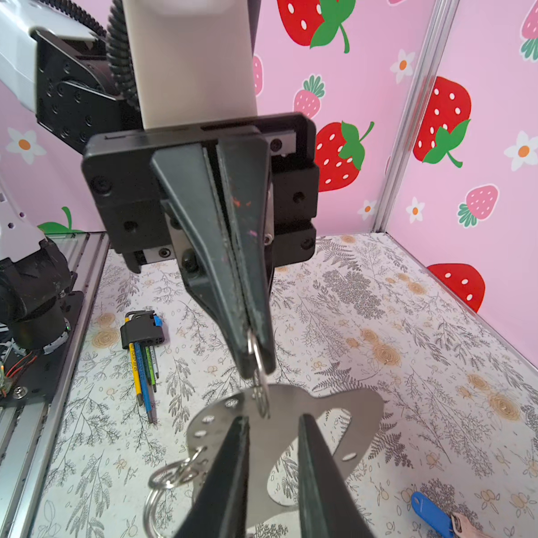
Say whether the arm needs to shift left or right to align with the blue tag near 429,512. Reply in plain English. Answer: With respect to the fingers, the blue tag near 429,512 is located on the right.
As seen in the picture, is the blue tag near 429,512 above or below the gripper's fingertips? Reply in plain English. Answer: In the picture, the blue tag near 429,512 is below the gripper's fingertips.
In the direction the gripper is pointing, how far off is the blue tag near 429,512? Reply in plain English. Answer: To be level with the blue tag near 429,512, the gripper must still advance 11.1 centimeters.
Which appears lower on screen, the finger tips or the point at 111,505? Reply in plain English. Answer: In the image, the point at 111,505 appears lower than the finger tips.
